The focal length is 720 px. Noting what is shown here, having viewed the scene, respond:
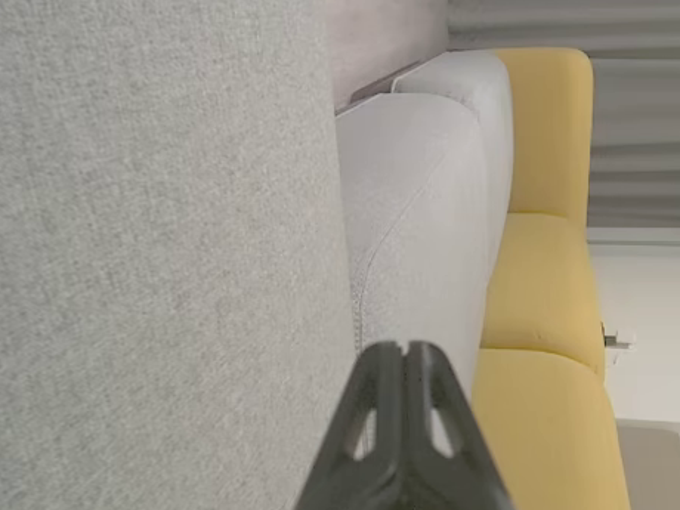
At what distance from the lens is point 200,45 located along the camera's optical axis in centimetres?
23.4

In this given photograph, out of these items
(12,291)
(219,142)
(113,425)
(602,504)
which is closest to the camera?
(12,291)

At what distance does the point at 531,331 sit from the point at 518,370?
18.7 centimetres

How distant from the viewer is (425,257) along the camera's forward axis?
821mm

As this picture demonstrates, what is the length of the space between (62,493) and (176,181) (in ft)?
0.301

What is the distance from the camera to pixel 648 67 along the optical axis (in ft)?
11.216

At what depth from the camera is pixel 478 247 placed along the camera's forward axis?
1290mm

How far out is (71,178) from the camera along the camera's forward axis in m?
0.171

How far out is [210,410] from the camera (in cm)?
23.0

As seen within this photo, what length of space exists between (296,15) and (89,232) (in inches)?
7.42

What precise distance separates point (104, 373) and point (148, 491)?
0.131ft

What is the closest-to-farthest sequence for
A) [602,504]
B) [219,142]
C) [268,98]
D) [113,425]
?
[113,425], [219,142], [268,98], [602,504]

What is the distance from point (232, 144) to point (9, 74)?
0.102m

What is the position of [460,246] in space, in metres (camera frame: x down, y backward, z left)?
(-0.013, -1.051, -0.176)

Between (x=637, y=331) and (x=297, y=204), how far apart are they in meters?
2.442

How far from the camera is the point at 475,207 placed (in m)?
1.270

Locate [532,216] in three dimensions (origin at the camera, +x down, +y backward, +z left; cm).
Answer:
(-15.1, -280.5, -75.7)

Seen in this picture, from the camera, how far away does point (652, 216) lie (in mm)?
3648

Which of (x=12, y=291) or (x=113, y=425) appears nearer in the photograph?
(x=12, y=291)

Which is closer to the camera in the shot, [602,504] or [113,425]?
[113,425]

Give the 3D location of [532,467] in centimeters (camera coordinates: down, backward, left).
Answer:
(39.3, -128.4, -35.5)

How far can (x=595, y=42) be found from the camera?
11.281ft

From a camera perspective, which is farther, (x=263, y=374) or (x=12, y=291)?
(x=263, y=374)
